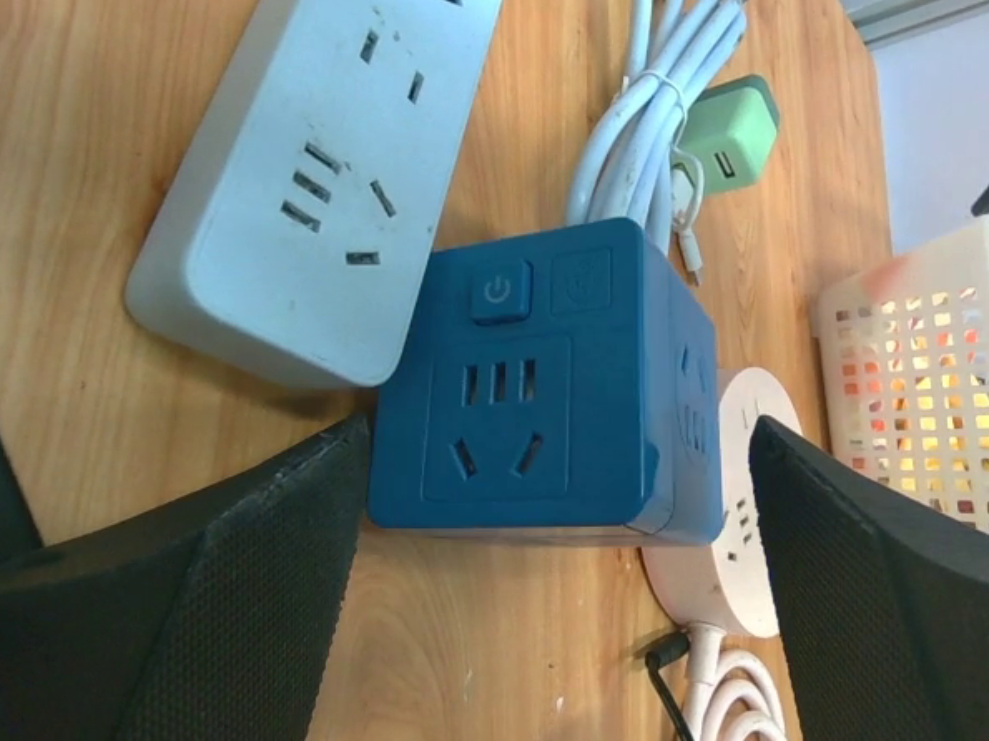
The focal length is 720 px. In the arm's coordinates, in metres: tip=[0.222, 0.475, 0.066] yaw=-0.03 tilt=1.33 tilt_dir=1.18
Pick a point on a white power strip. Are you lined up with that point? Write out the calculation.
White power strip: at (283, 260)
Where the gripper would land if it went straight down: (558, 431)
Offset right in the image ~ -0.055 m
Offset up in the image ~ 0.024 m
Image right, in the arm's axes = (cos(yaw), sin(yaw)) = (cos(-0.03), sin(-0.03)) = (1.000, -0.030)
Image up, in the arm's axes = (-sin(yaw), cos(yaw)) = (0.030, 1.000)
Move = offset right * image right + offset up * image up = -0.055 * (1.000, -0.030) + 0.024 * (0.030, 1.000) = (-0.054, 0.026) m
Target = tip + move = (0.222, 0.475) + (-0.054, 0.026) = (0.168, 0.501) m
Distance to move = sqrt((-0.054)**2 + 0.026**2) = 0.060 m
Lined up (within 0.02 m)? 0.060 >= 0.02, so no
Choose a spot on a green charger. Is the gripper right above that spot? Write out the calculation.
Green charger: at (732, 117)
Where the gripper would land if it went straight down: (558, 431)
Offset right in the image ~ 0.113 m
Offset up in the image ~ 0.136 m
Image right, in the arm's axes = (cos(yaw), sin(yaw)) = (cos(-0.03), sin(-0.03)) = (1.000, -0.030)
Image up, in the arm's axes = (-sin(yaw), cos(yaw)) = (0.030, 1.000)
Move = offset right * image right + offset up * image up = 0.113 * (1.000, -0.030) + 0.136 * (0.030, 1.000) = (0.117, 0.133) m
Target = tip + move = (0.222, 0.475) + (0.117, 0.133) = (0.339, 0.608) m
Distance to move = sqrt(0.117**2 + 0.133**2) = 0.177 m
Lined up (within 0.02 m)? 0.177 >= 0.02, so no
